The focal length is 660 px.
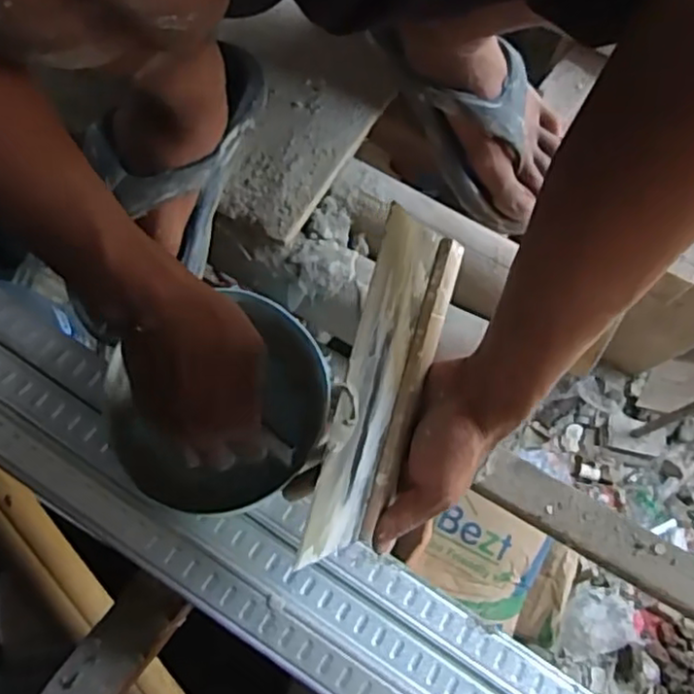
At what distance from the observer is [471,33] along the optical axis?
52.3 cm

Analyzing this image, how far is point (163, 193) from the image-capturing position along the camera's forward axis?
47.9cm

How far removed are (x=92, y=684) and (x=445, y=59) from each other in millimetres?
561

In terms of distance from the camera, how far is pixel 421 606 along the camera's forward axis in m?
0.492

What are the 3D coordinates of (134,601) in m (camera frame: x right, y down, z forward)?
(-0.162, 0.193, 0.502)

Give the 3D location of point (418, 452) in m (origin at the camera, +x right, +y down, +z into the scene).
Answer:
(0.044, 0.065, 0.408)

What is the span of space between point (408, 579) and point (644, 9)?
39.6 centimetres

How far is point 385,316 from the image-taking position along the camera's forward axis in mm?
366

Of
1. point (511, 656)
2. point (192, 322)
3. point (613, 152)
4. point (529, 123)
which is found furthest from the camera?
point (529, 123)

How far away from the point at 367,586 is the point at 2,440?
28.7cm

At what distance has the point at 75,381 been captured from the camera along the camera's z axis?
518 mm

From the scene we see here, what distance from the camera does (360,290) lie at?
531mm

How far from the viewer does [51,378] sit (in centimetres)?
51.7

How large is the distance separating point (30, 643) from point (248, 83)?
232.1cm

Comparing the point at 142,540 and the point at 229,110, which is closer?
the point at 142,540

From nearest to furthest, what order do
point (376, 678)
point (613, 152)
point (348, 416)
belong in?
point (613, 152)
point (348, 416)
point (376, 678)

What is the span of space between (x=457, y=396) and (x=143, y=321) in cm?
19.2

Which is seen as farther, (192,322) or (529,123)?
(529,123)

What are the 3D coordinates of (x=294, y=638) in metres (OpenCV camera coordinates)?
(-0.035, 0.198, 0.448)

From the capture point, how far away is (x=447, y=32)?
0.532 metres

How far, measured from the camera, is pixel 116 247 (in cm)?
35.4

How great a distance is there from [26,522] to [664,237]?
0.644 meters

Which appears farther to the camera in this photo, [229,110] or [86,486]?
[229,110]
